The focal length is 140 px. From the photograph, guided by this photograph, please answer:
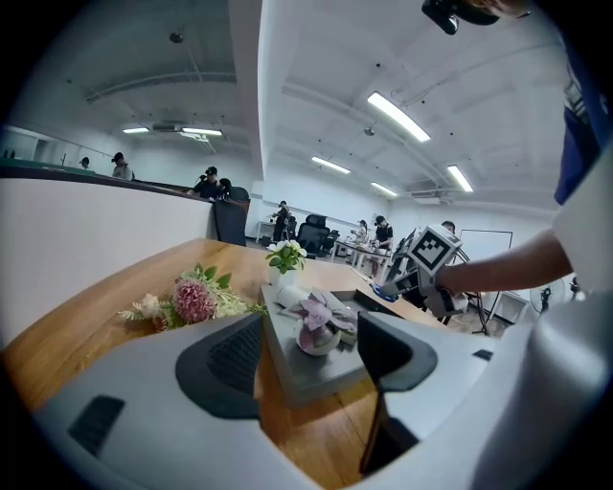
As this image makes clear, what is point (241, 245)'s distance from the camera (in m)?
1.187

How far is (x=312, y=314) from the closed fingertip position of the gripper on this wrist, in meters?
0.045

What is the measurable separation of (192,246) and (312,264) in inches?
23.96

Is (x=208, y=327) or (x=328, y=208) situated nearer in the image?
(x=208, y=327)

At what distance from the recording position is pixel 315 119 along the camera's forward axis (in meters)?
2.741

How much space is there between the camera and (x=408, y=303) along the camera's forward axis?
0.530 meters

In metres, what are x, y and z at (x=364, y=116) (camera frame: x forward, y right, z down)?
(2.235, 1.120, -2.581)

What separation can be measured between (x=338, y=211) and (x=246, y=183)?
11.109 feet

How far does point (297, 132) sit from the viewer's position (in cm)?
335.8

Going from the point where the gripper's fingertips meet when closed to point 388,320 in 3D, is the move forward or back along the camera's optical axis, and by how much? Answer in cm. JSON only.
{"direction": "back", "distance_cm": 4.0}

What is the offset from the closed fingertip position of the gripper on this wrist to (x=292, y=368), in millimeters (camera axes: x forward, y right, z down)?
(23, -26, 87)

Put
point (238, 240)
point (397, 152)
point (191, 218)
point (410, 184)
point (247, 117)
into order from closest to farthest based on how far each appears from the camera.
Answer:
point (191, 218)
point (238, 240)
point (247, 117)
point (397, 152)
point (410, 184)

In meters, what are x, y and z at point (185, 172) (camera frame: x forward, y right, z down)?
(3.561, -3.973, -2.327)

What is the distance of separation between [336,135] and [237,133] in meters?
2.794

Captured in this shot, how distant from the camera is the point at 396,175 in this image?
169.31 inches

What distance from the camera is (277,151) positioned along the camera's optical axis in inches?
171.77

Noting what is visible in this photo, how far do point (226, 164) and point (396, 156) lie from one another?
16.805ft

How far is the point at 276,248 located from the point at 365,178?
5861mm

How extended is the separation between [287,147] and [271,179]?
115.8cm

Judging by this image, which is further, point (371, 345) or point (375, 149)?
point (375, 149)

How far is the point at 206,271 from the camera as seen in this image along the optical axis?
0.844 feet

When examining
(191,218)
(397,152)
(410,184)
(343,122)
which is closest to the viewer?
(191,218)

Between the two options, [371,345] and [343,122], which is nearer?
[371,345]

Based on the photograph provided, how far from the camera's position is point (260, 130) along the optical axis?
5.582ft

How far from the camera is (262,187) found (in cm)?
449.8

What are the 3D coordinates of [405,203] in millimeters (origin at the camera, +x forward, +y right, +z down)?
(4945, 3791, -1617)

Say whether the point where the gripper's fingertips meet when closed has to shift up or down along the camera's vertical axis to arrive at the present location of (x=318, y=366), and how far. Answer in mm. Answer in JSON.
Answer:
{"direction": "down", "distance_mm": 94}
